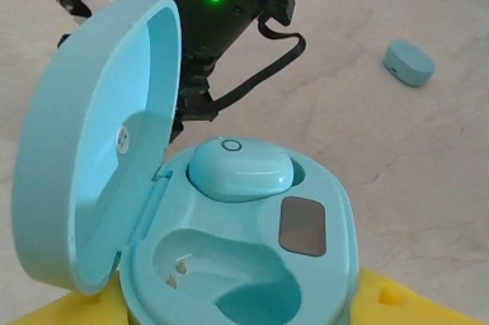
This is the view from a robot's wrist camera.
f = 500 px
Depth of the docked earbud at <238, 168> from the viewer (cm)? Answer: It's 9.5 cm away.
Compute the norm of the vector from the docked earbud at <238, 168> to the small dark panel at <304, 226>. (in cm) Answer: About 1.6 cm apart.
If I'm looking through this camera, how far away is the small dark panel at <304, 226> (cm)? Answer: About 9.0 cm from the camera.
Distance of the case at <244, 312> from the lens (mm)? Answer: 82 mm or so.
